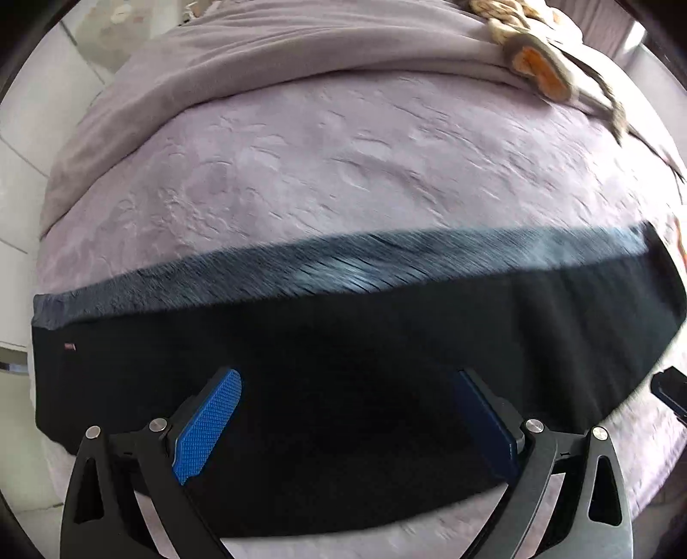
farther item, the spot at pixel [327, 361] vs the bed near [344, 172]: bed near [344, 172]
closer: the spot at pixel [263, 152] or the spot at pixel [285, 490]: spot at pixel [285, 490]
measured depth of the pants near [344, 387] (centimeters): 14.6
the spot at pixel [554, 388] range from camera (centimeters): 13.7
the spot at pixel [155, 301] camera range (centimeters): 15.8
